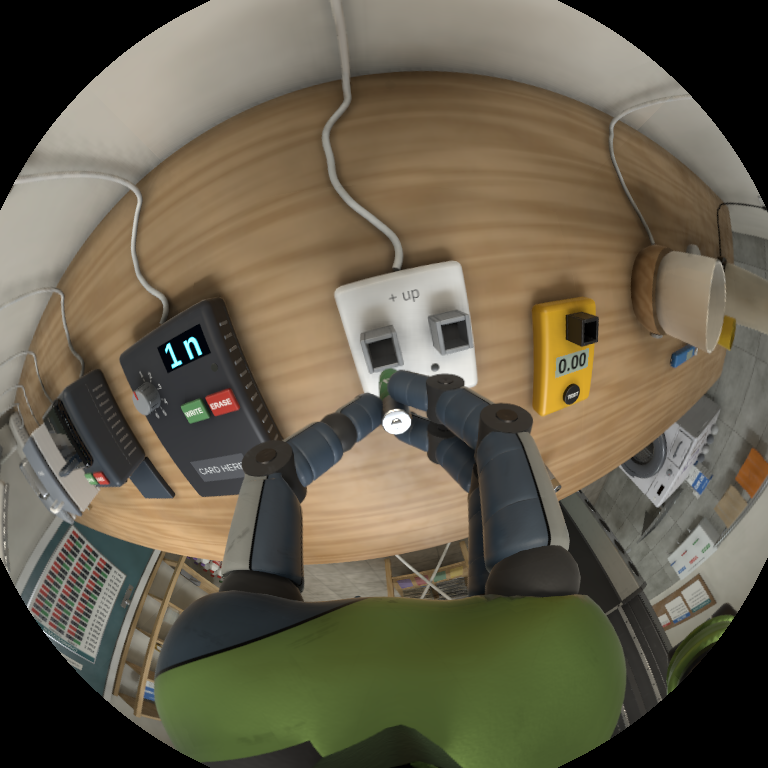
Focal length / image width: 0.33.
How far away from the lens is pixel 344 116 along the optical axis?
12.6 cm

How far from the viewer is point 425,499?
0.990 ft

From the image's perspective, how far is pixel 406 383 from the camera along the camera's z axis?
0.358 feet

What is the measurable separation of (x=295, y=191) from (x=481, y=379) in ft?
0.78

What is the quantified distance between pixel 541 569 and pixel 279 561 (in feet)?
0.18

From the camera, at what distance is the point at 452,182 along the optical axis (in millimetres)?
159

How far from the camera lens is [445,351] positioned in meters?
0.17

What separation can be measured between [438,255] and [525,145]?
160 mm

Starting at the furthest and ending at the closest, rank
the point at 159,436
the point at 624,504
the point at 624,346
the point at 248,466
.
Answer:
the point at 624,504 → the point at 624,346 → the point at 159,436 → the point at 248,466

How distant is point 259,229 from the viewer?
16.4cm

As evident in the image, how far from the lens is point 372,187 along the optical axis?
159 millimetres

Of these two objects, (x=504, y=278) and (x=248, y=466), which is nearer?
(x=248, y=466)

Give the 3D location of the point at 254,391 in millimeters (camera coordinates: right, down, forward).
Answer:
(-116, 7, 206)

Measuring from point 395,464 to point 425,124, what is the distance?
34.0 centimetres

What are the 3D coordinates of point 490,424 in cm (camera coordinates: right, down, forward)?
(3.1, 1.2, 7.0)

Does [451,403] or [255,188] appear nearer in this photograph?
[451,403]

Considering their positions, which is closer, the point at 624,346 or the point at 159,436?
the point at 159,436

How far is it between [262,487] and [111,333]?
1.082 feet

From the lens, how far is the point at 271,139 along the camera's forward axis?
12.8 centimetres

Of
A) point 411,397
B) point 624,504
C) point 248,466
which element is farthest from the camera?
point 624,504

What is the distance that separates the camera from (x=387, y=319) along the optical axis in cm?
18.4

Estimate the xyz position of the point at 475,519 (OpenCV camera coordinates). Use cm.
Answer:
(2.9, 4.2, 6.8)

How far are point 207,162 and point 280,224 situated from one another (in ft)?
0.37
